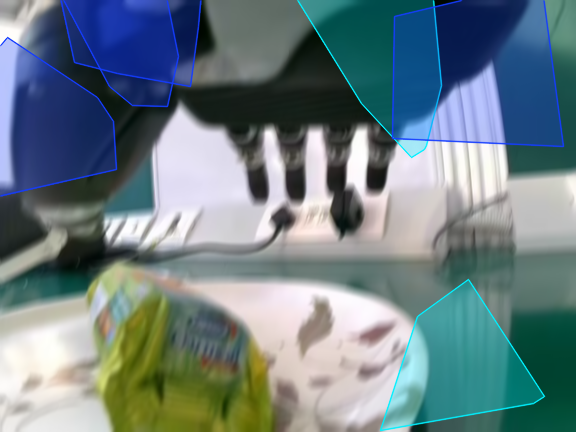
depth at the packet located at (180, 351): 9.1 cm
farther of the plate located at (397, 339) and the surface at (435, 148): the surface at (435, 148)
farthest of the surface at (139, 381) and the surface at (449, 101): the surface at (449, 101)
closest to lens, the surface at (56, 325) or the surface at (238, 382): the surface at (238, 382)
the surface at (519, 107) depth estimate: 43.9 cm
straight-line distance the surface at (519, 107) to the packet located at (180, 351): 53.9 cm
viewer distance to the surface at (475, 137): 48.0 cm
